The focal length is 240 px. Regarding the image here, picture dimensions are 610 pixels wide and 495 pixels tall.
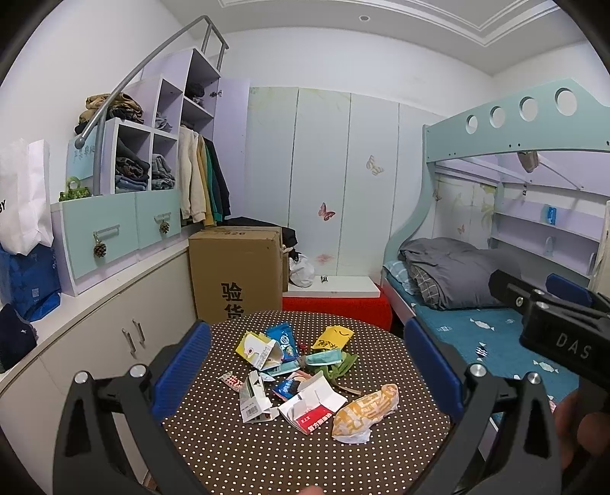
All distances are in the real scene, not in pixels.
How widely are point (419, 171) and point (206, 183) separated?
1.562 meters

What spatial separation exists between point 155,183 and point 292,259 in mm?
1021

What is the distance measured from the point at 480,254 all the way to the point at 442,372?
1705 millimetres

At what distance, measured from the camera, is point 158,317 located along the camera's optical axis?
80.3 cm

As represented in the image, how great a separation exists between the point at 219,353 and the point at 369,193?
61.56 inches

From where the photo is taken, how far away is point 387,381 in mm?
401

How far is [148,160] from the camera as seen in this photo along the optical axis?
0.811m

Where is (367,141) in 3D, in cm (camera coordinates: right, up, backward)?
(46.0, 85.5, -159.0)

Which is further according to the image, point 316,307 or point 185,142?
point 316,307

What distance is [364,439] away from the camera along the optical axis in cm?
26.5

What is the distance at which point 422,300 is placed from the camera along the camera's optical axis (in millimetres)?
1341

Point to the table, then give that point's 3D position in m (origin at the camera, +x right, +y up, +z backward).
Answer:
(235,449), at (-0.104, -0.287, -0.243)

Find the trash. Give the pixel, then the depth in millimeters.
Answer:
[302,377], 393 millimeters

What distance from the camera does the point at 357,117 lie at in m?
1.538

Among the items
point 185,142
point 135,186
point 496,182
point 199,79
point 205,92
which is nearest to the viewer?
point 135,186

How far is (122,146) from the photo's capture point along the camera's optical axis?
2.038ft

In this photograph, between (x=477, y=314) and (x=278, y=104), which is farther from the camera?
(x=278, y=104)

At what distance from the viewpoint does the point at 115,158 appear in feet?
1.986

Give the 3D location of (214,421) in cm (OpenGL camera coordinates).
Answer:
(-15.1, -27.2, -28.9)
